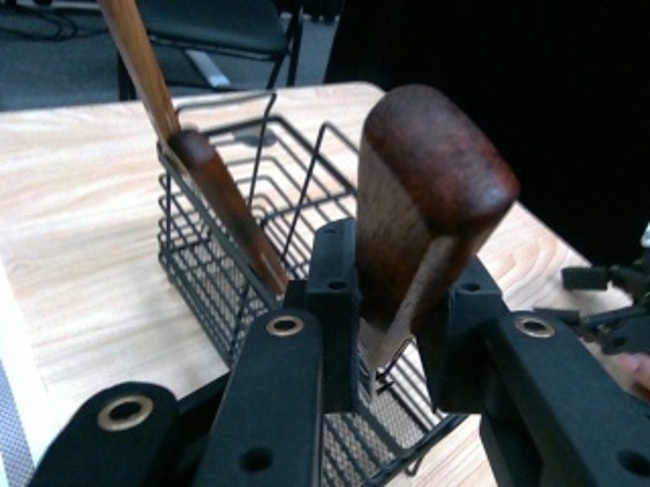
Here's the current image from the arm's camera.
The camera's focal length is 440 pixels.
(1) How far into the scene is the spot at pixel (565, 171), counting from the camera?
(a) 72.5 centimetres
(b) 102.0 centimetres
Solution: b
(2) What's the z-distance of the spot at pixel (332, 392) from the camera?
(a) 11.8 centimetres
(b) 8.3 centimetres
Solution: b
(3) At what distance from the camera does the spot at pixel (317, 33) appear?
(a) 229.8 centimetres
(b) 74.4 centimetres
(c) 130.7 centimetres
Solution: a
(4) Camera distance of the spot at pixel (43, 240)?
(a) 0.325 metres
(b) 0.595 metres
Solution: a
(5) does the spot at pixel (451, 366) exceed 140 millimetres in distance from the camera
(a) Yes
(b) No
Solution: b
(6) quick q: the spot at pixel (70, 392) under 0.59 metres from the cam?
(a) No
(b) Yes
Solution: b
